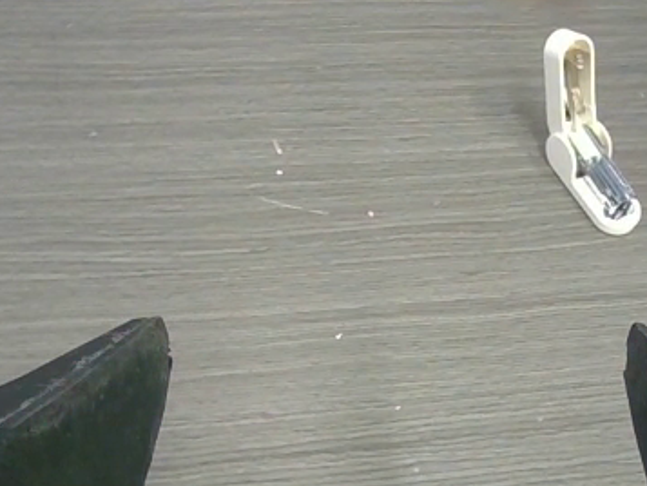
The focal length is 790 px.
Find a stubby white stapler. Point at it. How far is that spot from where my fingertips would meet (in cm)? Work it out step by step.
Where the fingertips would meet: pixel (392, 335), depth ≈ 14.9 cm
Stubby white stapler: pixel (577, 147), depth ≈ 43.1 cm
Forward = object depth - fingertip depth = 43.1 - 14.9 = 28.2 cm
Right of the fingertips ≈ 9.5 cm
Down from the fingertips ≈ -6.8 cm
Straight-line distance = sqrt(forward^2 + right^2 + down^2) = sqrt(28.2^2 + 9.5^2 + (-6.8)^2) = 30.5 cm
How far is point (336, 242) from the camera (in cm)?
40.9
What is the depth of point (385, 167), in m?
0.44
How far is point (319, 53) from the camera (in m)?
0.47
